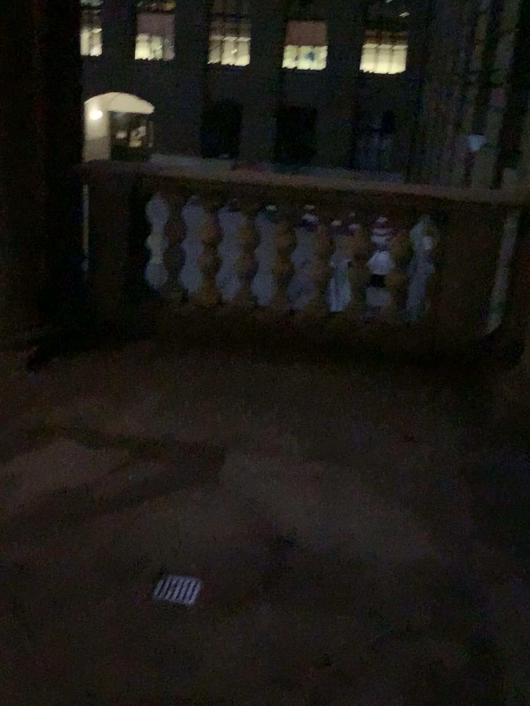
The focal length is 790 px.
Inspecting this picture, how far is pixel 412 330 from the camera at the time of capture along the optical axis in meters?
4.58

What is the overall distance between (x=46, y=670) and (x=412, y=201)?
3.09 m

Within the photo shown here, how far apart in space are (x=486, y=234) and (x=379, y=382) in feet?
3.29

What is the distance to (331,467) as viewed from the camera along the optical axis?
336 centimetres

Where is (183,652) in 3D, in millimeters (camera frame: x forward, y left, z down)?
(2250, 231, 840)

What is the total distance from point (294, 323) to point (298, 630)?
8.28 feet

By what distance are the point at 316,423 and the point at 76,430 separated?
1115mm

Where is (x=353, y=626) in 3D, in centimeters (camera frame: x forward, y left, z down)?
(241, -26, 82)

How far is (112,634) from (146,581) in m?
0.26

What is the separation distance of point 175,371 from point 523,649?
2342 millimetres

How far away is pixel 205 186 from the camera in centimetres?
447

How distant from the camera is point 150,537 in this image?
279cm

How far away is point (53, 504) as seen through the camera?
9.60 feet

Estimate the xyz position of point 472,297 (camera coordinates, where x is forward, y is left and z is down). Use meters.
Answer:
(4.43, -1.16, -0.31)

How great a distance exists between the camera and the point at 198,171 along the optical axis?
4.43 m

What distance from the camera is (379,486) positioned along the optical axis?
3.23 m

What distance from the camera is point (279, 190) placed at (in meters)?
4.40

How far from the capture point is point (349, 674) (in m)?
2.22
